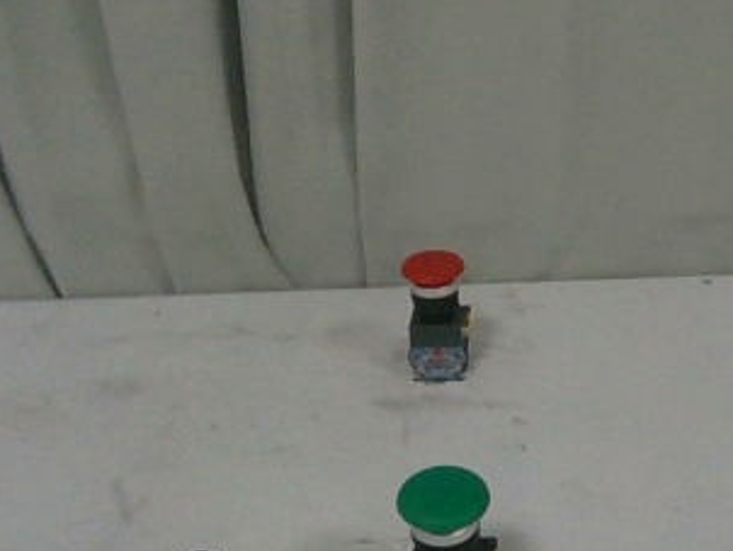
Question: In this picture, how far from the camera is the point at <103, 64>?
Answer: 25.7 inches

Question: I need to know if the point at <314, 486> is closer than 40 inches to the camera. Return a boolean.
Answer: true

Question: Tell me the distance from the viewpoint to the point at <719, 100>.
Answer: 24.2 inches

